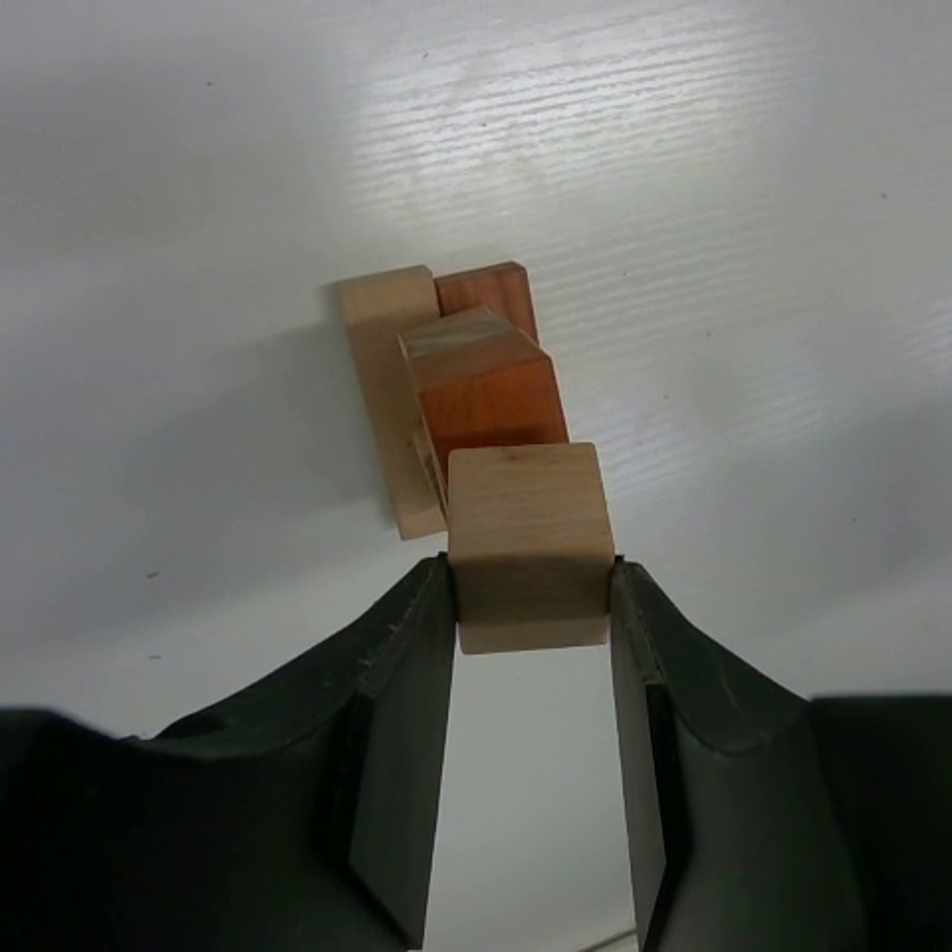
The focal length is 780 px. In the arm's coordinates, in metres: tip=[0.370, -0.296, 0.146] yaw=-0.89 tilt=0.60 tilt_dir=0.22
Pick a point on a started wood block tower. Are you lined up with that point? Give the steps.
Started wood block tower: at (482, 465)
Going straight down, the gripper lands at: (531, 573)
Error right in the picture ≈ -0.005 m
Error up in the picture ≈ 0.017 m
Picture right, in the arm's axes = (cos(yaw), sin(yaw)) = (cos(-0.89), sin(-0.89)) = (0.629, -0.777)
Picture up, in the arm's axes = (-sin(yaw), cos(yaw)) = (0.777, 0.629)
Move = error right × picture right + error up × picture up = -0.005 × (0.629, -0.777) + 0.017 × (0.777, 0.629) = (0.010, 0.015) m
Target = tip + move = (0.370, -0.296) + (0.010, 0.015) = (0.380, -0.281) m
Length of the move = √(0.010² + 0.015²) = 0.018 m
Lined up (within 0.02 m)? 0.018 < 0.02, so yes
